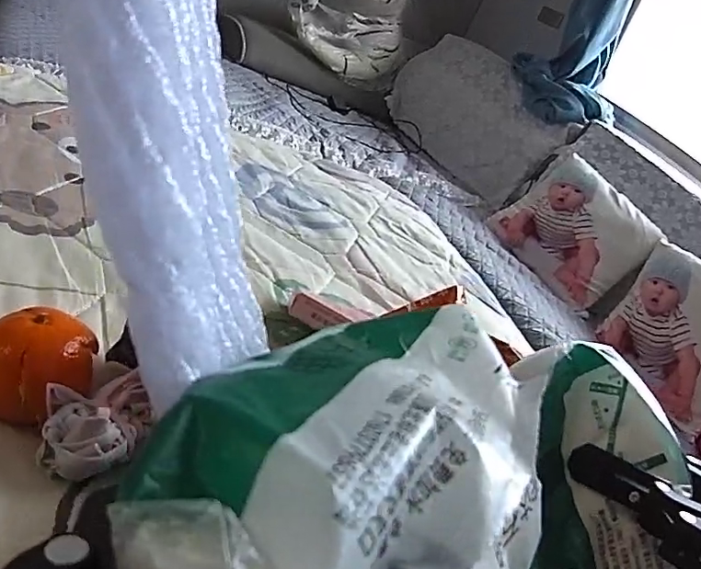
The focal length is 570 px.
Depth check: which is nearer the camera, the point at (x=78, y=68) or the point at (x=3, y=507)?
point at (x=78, y=68)
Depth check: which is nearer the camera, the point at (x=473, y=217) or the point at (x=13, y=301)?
point at (x=13, y=301)
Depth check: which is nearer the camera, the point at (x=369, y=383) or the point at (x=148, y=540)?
point at (x=148, y=540)
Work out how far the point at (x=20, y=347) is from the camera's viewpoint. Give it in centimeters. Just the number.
20.2
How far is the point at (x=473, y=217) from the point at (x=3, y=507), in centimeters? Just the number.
148.1
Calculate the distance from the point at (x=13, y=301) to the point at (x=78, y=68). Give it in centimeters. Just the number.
22.5
